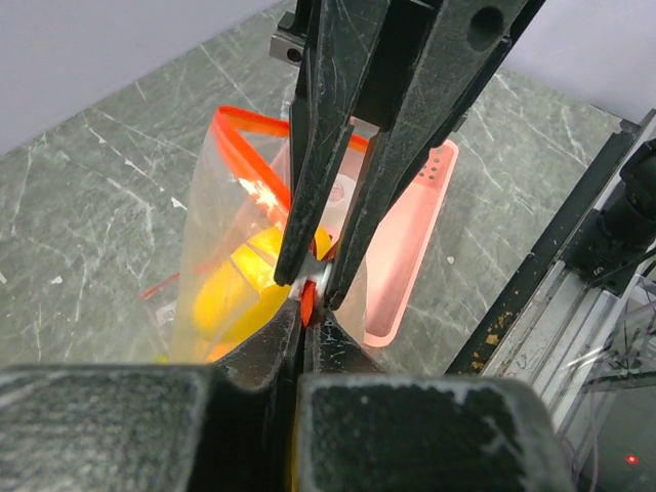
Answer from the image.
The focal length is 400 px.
The camera sees the surface at (165,328) at a depth of 46.9 cm.
The surface at (456,136) lies at roughly 64.0 cm from the camera.
From the camera's viewpoint, the closer of the surface at (264,376) and the surface at (401,245) is the surface at (264,376).
The surface at (479,404) lies at roughly 3.2 cm from the camera.
The distance of the surface at (165,328) from the surface at (456,136) is about 51.1 cm.
The surface at (643,199) appears at a camera distance of 45.0 cm.
In camera coordinates, the surface at (340,414) has a depth of 3.1 cm.
